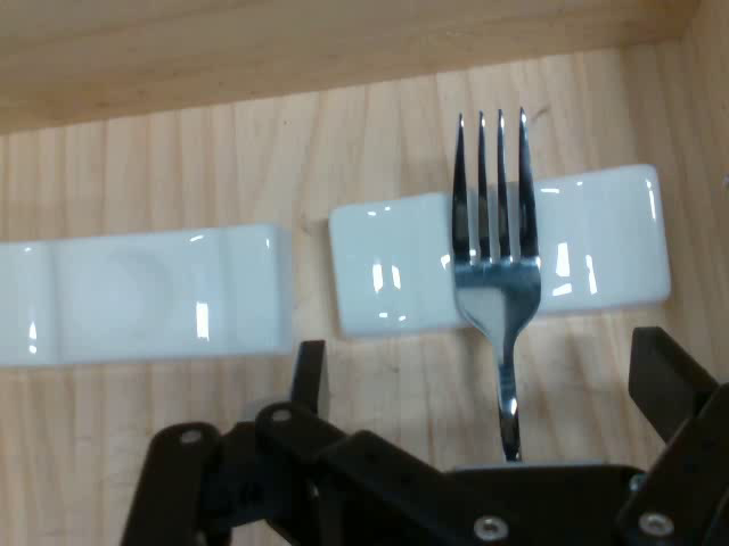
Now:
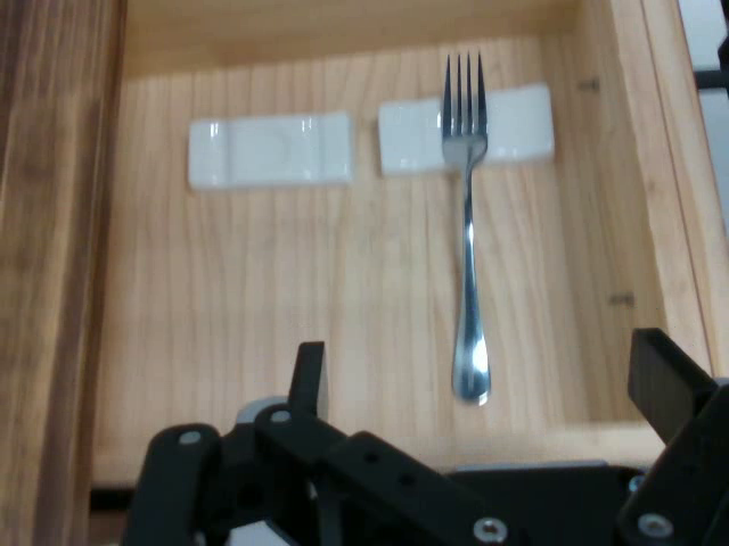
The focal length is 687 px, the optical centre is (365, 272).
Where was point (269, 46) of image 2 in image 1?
[124, 90]
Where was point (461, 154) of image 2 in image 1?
[492, 308]
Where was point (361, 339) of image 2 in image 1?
out of view
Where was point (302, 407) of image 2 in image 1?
on the gripper
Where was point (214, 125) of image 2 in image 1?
[28, 250]
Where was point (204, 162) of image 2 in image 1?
[13, 321]
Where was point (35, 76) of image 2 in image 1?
out of view
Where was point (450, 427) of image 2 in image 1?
out of view
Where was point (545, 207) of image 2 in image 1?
hidden
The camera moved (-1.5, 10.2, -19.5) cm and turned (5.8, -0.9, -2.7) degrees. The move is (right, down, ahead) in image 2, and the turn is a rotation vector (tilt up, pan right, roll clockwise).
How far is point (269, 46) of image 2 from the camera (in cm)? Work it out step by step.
In image 1: (124, 90)
Lens distortion: small
Corrected for the turn = (124, 90) rotated by (-5.8, 0.9, 2.7) degrees = (148, 153)
Shift in x = 148 − 269 = -121 px
Pixels from centre = 148 − 365 = -217 px
Depth = (focal length × move right − pixels from centre × move ahead) / shift = (687 × (-1.5) − (-217) × (-19.5)) / (-121) = (-1030.5 − 4231.5) / (-121) = -5262 / (-121) = 43.5 cm
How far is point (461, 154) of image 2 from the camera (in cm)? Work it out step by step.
In image 1: (492, 308)
Lens distortion: small
Corrected for the turn = (492, 308) rotated by (-5.8, 0.9, 2.7) degrees = (501, 385)
Shift in y = 385 − 154 = 231 px
Pixels from centre = 385 − 272 = 113 px
Depth = (focal length × move down − pixels from centre × move ahead) / shift = (687 × 10.2 − 113 × (-19.5)) / 231 = (7007.4 − (-2203.5)) / 231 = 9210.9 / 231 = 39.9 cm
